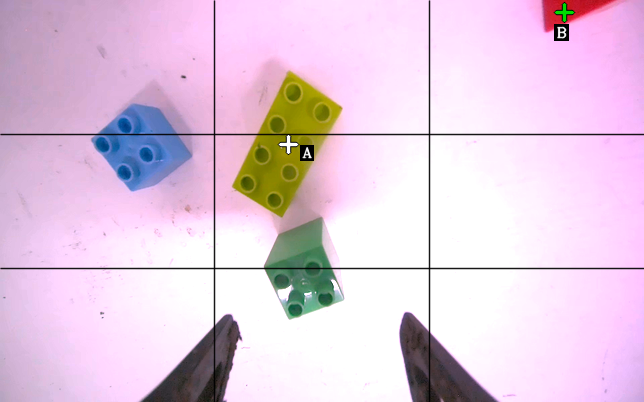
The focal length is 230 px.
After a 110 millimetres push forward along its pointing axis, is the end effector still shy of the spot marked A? Nope
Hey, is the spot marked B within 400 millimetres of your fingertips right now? Yep
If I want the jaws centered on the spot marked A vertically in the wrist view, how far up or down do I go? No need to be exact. 58 millimetres up
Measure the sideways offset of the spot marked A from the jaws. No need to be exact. 16 millimetres left
